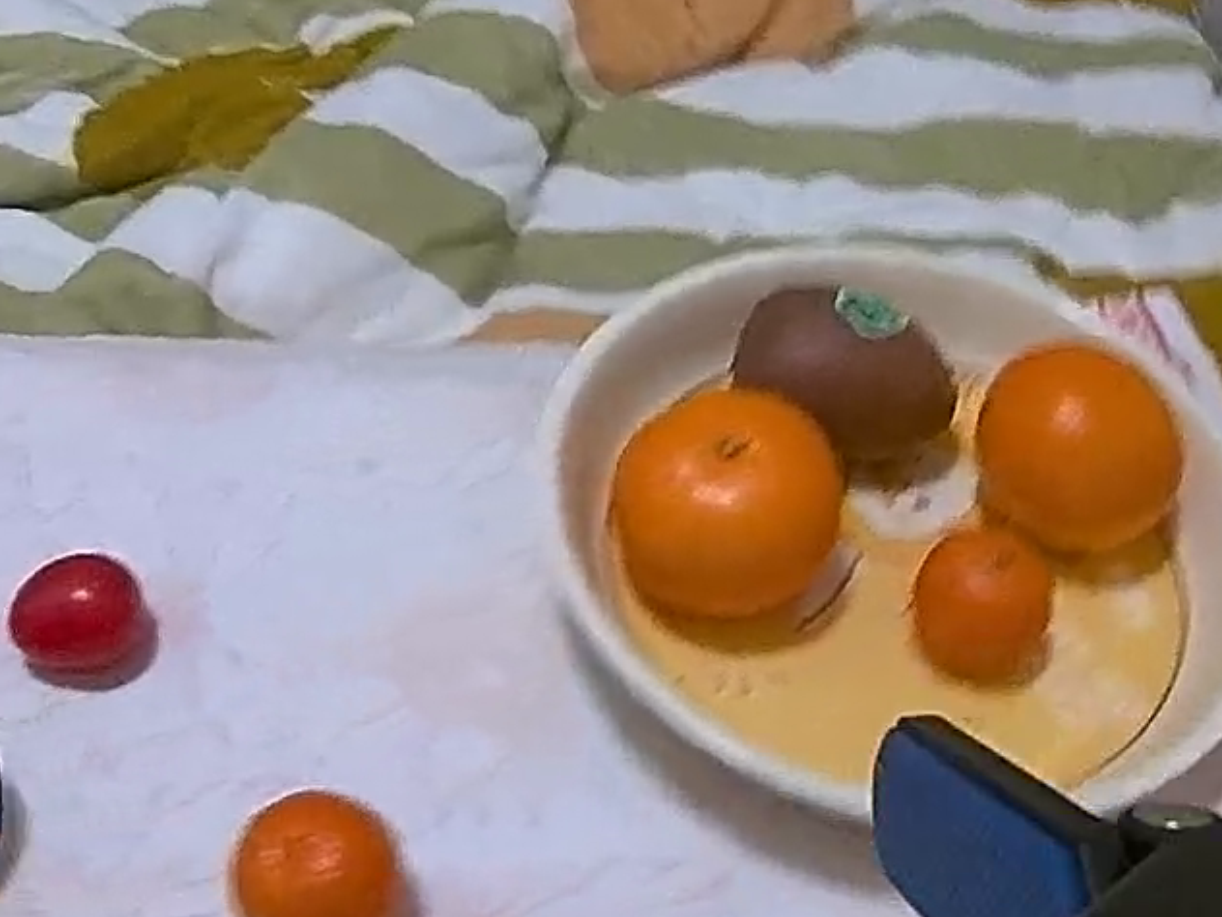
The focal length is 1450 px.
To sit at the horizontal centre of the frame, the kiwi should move left.
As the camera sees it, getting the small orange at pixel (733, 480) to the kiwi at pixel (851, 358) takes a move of 4.1 centimetres to the right, 3.0 centimetres up and 3.9 centimetres forward.
